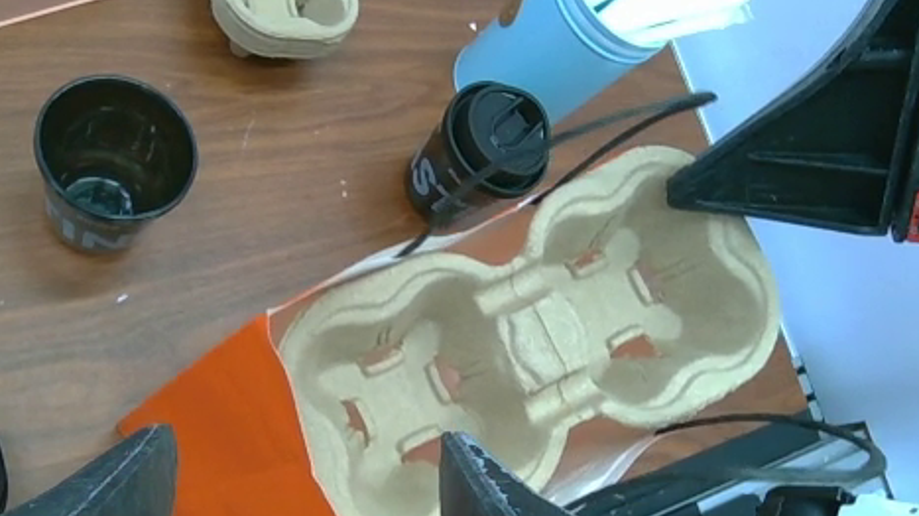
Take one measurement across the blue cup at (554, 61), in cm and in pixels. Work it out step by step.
Actual size ≈ 10.0 cm
Endpoints: (506, 6), (588, 100)
Size in the image = √((588 - 506)² + (100 - 6)²) = 125 px
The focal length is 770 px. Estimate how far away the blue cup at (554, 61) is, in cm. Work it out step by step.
Depth = focal length × actual size / size in the image = 770 × 10.0 / 125 = 61.6 cm
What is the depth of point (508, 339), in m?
0.301
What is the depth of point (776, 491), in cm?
57.0
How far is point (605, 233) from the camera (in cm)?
33.2
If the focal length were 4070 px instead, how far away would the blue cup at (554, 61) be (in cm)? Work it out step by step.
Depth = focal length × actual size / size in the image = 4070 × 10.0 / 125 = 325.6 cm
